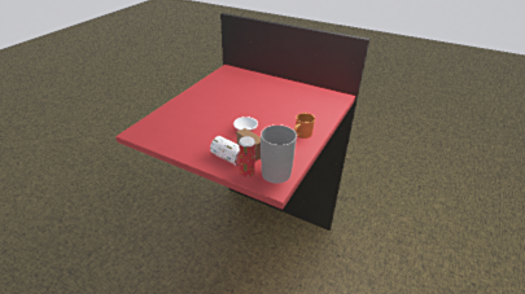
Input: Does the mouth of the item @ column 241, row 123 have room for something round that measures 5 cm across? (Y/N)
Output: Y
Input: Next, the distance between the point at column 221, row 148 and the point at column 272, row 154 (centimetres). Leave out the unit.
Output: 22
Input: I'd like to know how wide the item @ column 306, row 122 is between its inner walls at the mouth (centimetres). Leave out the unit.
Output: 7
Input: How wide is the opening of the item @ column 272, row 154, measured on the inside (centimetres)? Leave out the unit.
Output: 11
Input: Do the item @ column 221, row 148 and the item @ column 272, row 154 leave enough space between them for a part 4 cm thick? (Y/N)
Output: Y
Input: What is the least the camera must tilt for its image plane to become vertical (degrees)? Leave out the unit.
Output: 37
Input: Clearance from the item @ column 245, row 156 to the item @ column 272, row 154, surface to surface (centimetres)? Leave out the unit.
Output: 2
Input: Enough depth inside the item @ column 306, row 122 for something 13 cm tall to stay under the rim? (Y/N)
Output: N
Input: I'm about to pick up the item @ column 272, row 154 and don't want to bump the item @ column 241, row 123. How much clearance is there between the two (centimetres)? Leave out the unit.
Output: 18
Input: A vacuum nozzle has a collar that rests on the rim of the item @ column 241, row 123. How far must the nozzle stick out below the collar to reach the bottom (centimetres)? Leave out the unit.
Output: 3
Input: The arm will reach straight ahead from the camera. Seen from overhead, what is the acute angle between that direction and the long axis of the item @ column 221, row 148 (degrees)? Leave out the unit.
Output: 55
